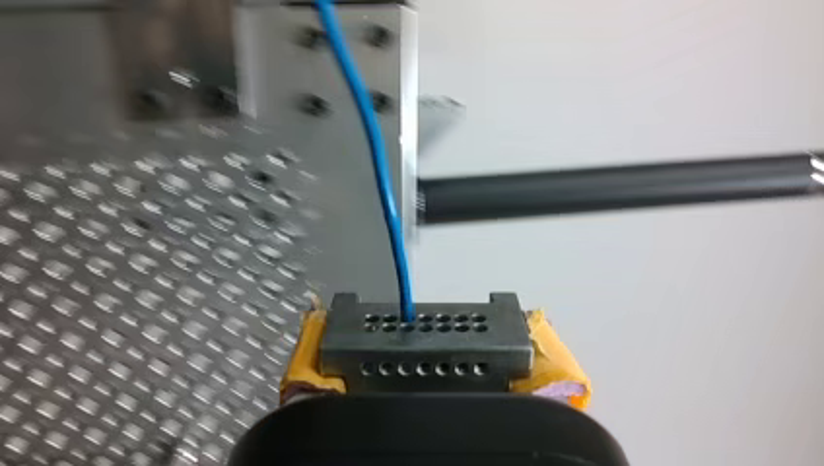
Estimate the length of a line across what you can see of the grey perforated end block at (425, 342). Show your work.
Physical size ≈ 3.9 cm
Edges: (323, 342), (529, 342)
Size in the image = 529 - 323 = 206 px
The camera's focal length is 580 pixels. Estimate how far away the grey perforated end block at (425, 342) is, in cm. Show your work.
Depth = focal length · physical size / size in the image = 580 · 3.9 / 206 = 11.0 cm
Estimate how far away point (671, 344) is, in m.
0.396
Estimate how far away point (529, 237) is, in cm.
35.4
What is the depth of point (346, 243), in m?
0.302
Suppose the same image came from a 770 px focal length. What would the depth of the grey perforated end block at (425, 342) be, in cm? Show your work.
Depth = focal length · physical size / size in the image = 770 · 3.9 / 206 = 14.6 cm
